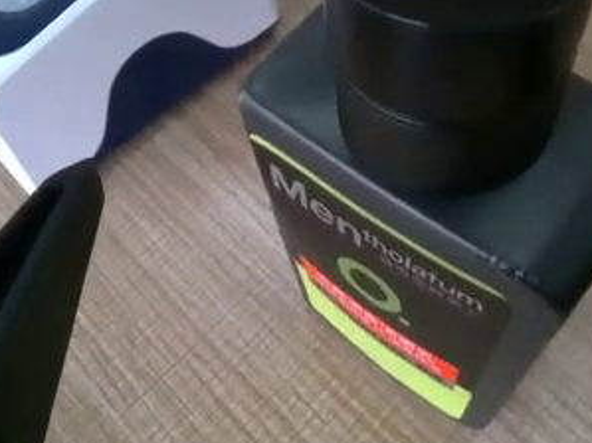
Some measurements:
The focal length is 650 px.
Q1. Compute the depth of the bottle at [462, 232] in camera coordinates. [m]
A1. 0.084 metres

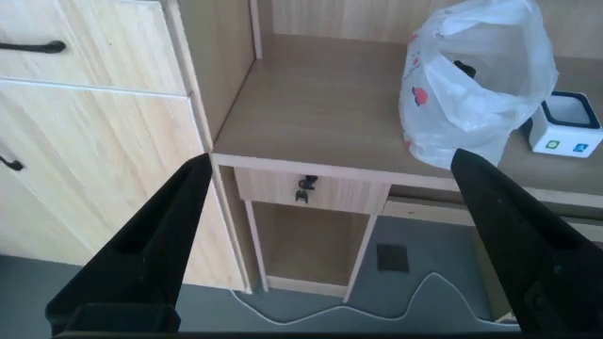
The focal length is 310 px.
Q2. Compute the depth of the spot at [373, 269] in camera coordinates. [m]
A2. 1.098 metres

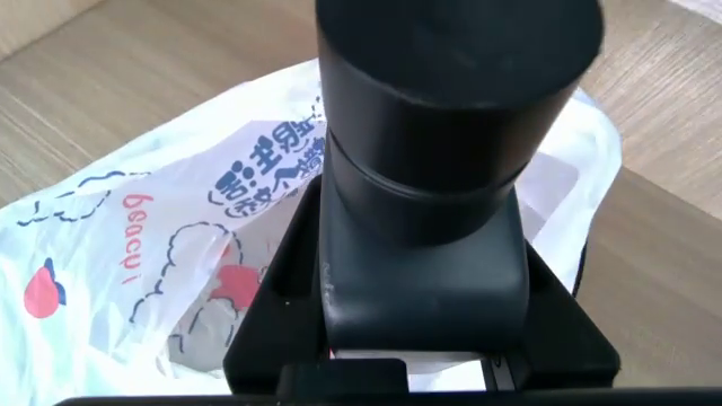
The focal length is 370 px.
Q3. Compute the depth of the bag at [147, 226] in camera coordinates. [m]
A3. 0.250 metres

